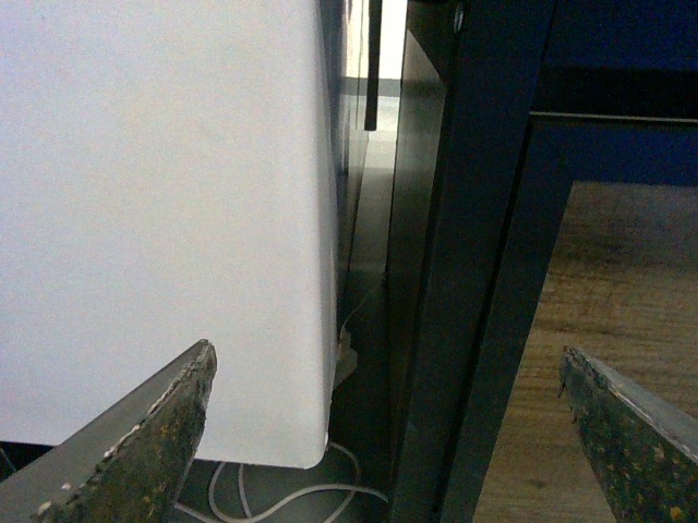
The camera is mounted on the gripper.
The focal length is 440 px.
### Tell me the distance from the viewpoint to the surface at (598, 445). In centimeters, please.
The depth is 8.6 centimeters.

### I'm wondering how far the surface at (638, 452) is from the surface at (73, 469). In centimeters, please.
9.2 centimeters

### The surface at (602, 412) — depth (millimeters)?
That's 85 millimeters.

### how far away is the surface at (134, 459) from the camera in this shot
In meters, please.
Estimated at 0.069 meters.

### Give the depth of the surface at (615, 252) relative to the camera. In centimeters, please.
The camera is 24.3 centimeters from the surface at (615, 252).

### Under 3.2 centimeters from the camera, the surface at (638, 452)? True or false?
false

